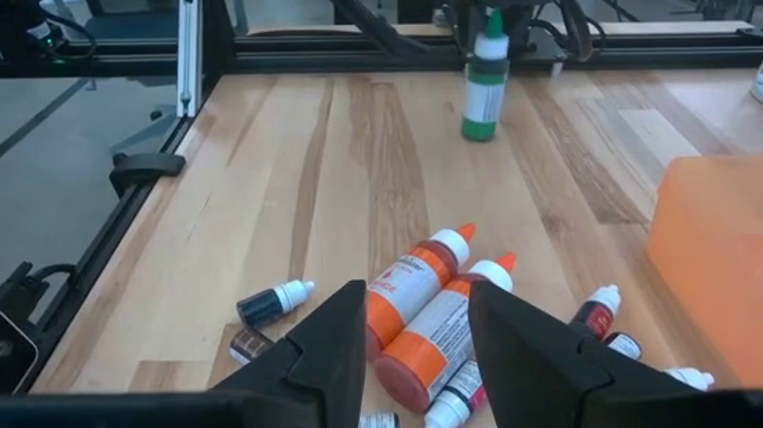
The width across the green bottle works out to 35 millimeters.
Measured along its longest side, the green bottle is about 118 millimeters.
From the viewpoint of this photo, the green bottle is 387 millimeters away.
